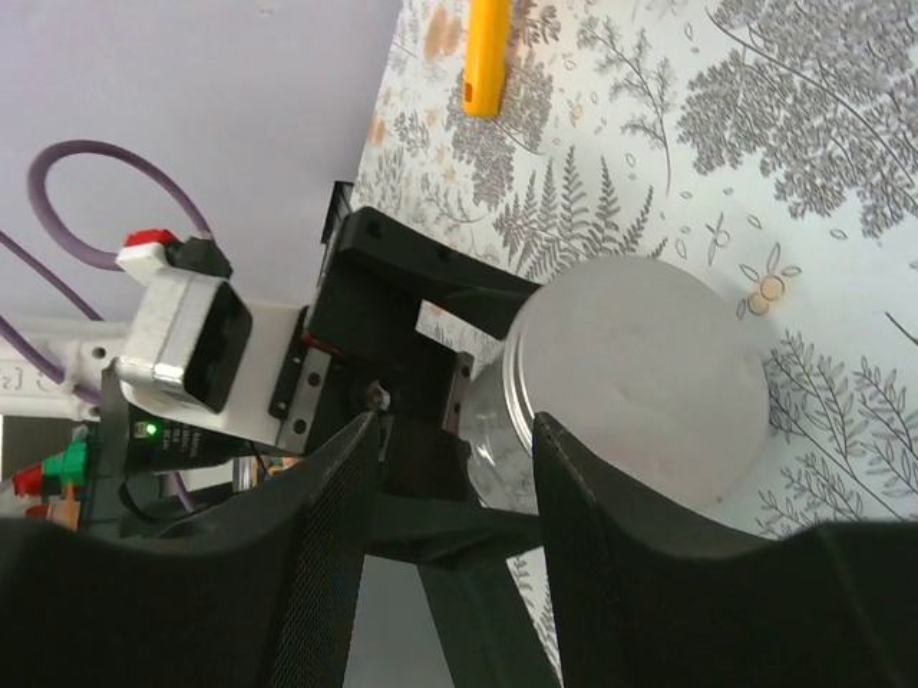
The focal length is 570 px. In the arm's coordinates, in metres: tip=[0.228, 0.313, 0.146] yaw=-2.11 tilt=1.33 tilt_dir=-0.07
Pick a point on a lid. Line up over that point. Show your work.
Lid: at (623, 347)
Going straight down, the gripper lands at: (765, 430)
Error right in the picture ≈ 0.007 m (measured in the arm's xy plane; from this camera angle, the point appears left of the landing spot)
Error up in the picture ≈ 0.024 m
Picture right, in the arm's axes = (cos(yaw), sin(yaw)) = (cos(-2.11), sin(-2.11)) = (-0.513, -0.858)
Picture up, in the arm's axes = (-sin(yaw), cos(yaw)) = (0.858, -0.513)
Move = error right * picture right + error up * picture up = 0.007 * (-0.513, -0.858) + 0.024 * (0.858, -0.513) = (0.017, -0.018) m
Goal = tip + move = (0.228, 0.313) + (0.017, -0.018) = (0.245, 0.295) m
Length of the move = sqrt(0.017^2 + (-0.018)^2) = 0.025 m
Lined up already (within 0.02 m)? 0.025 >= 0.02, so no
